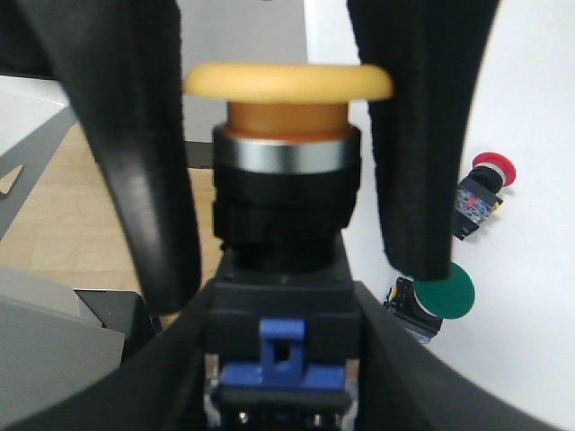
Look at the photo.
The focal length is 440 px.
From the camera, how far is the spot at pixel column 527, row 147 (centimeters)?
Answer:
About 45.1 cm
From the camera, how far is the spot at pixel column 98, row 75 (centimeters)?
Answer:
About 6.8 cm
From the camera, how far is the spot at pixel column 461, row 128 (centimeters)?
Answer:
About 7.6 cm
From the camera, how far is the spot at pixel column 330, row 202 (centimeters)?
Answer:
About 8.7 cm
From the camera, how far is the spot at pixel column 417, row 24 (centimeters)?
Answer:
About 7.1 cm
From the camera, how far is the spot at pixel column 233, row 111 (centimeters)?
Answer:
About 8.6 cm
